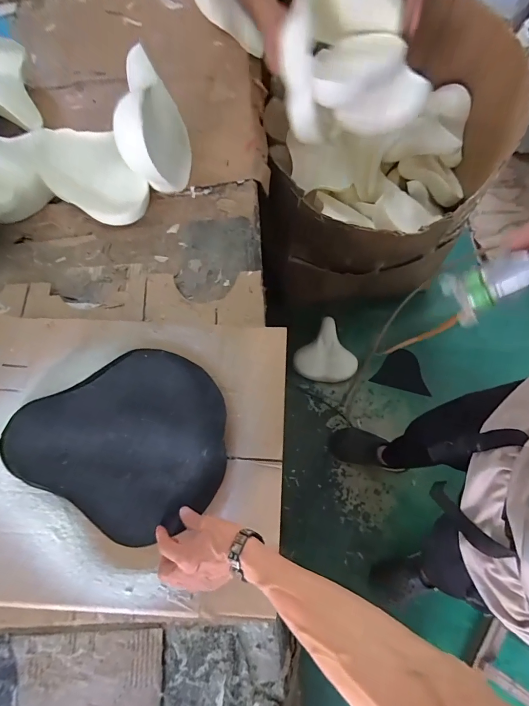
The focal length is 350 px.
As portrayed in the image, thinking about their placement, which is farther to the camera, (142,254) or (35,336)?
(142,254)

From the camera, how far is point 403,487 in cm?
126.5

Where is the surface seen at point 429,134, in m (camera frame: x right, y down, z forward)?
(0.521, -0.688, 1.109)

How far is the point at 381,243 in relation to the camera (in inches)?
36.81

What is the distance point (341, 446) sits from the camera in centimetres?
123.3

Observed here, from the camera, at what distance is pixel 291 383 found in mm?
1398

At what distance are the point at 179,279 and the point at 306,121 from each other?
52.6cm

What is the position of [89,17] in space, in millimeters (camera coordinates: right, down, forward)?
(-542, -1036, 1085)

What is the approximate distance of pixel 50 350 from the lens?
667 mm

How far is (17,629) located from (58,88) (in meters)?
1.31

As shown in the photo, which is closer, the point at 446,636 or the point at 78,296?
the point at 78,296

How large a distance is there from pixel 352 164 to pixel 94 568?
1223 millimetres

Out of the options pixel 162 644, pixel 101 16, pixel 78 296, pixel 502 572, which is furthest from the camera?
pixel 101 16

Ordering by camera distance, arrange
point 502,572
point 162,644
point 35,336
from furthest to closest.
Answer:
point 35,336 → point 162,644 → point 502,572

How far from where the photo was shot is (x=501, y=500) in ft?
1.37

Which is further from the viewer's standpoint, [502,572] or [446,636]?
[446,636]

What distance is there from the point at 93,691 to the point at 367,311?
1.29 metres

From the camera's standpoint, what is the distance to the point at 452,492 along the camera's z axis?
1210 millimetres

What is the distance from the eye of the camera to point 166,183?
2.344 feet

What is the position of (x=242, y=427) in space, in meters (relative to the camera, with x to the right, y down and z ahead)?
(-0.039, 0.133, 0.623)

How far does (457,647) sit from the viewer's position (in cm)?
105.6

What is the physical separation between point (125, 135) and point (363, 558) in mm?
1367

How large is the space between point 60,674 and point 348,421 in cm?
106.5
